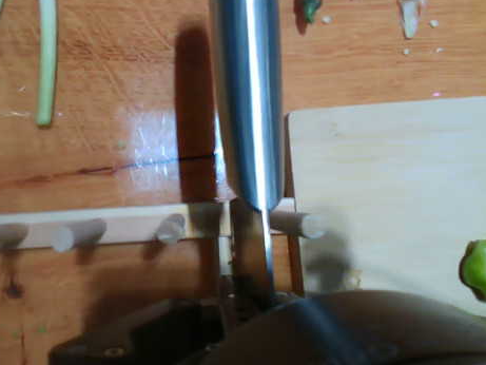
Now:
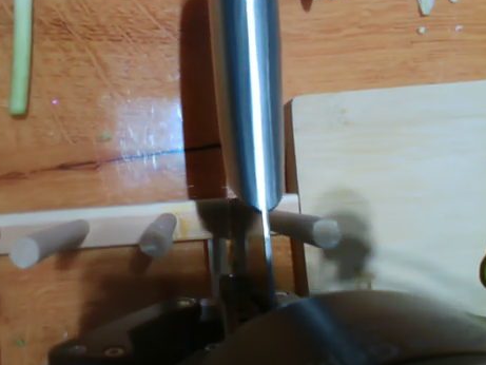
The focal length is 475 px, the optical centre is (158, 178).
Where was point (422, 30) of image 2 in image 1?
[406, 51]
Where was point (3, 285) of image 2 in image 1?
[28, 277]
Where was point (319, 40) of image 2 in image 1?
[314, 60]
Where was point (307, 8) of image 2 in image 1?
[302, 32]
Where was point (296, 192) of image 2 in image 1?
[292, 196]
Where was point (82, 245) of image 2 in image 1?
[100, 241]
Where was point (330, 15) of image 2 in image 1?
[323, 38]
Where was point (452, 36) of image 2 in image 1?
[434, 57]
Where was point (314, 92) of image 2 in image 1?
[309, 107]
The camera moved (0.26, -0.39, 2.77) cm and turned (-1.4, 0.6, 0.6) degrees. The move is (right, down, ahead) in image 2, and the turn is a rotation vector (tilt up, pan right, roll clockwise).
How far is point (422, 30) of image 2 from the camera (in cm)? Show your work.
In image 1: (406, 51)
Lens distortion: small
With the camera's turn undone = (406, 51) rotated by (1.4, -0.6, -0.6) degrees = (400, 37)
Shift in x = 400 - 422 = -22 px
Pixels from centre = 400 - 158 = 242 px
Depth = (focal length * move right - pixels from centre * move ahead) / shift = (475 * 0.26 - 242 * 2.77) / (-22) = (123.5 - 670.34) / (-22) = -546.84 / (-22) = 24.9 cm
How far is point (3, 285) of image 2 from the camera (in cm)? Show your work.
In image 1: (28, 277)
Lens distortion: small
With the camera's turn undone = (28, 277) rotated by (1.4, -0.6, -0.6) degrees = (24, 267)
Shift in x = 24 - 3 = 21 px
Pixels from centre = 24 - 158 = -134 px
Depth = (focal length * move right - pixels from centre * move ahead) / shift = (475 * 0.26 - (-134) * 2.77) / 21 = (123.5 - (-371.18)) / 21 = 494.68 / 21 = 23.6 cm
